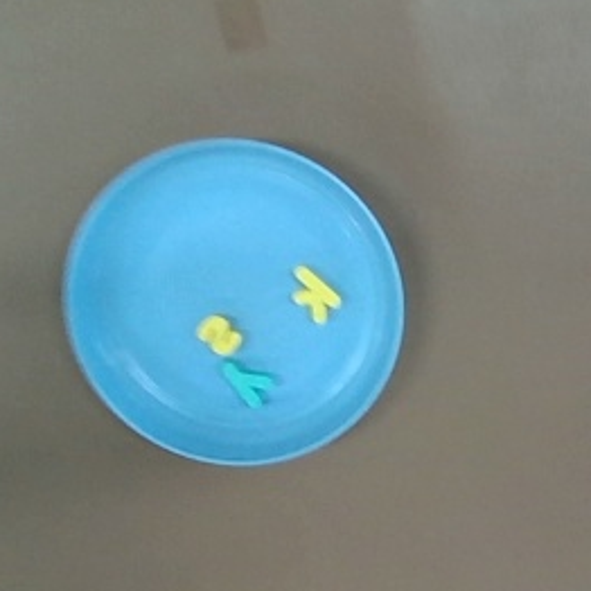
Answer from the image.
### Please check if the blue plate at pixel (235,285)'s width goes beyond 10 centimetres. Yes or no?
yes

